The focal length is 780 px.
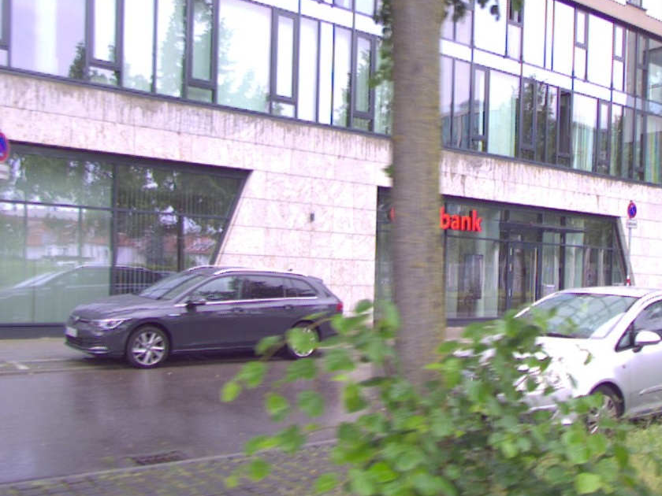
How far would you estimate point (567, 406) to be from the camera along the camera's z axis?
6596mm

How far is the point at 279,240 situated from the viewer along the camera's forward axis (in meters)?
18.0

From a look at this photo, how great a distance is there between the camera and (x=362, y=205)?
63.5 ft

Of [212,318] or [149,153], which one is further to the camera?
[149,153]

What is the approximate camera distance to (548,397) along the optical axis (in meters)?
6.63

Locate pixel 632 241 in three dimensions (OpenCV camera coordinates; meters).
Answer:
(10.19, -0.22, 25.60)

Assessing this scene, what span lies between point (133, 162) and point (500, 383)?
1124cm

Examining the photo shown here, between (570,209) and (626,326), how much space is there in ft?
57.9

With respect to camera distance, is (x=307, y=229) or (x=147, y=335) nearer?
(x=147, y=335)

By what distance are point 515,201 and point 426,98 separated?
774 inches

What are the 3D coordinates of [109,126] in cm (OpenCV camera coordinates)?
(-427, -227, 1593)

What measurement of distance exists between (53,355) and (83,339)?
1.21m

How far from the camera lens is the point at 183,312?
12087 mm

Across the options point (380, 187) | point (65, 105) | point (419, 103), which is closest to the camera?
point (419, 103)

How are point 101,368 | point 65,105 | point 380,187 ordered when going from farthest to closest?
point 380,187
point 65,105
point 101,368

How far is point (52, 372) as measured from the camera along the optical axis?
11157 millimetres

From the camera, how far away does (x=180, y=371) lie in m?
11.6

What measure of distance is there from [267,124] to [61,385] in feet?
30.0

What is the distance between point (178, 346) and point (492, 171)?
12528 millimetres

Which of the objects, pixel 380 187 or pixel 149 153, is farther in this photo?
pixel 380 187

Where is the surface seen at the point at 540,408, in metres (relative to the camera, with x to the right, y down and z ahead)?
(1.84, 1.35, 6.64)

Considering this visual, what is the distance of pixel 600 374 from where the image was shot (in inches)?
267

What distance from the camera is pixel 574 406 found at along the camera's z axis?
6.63 m
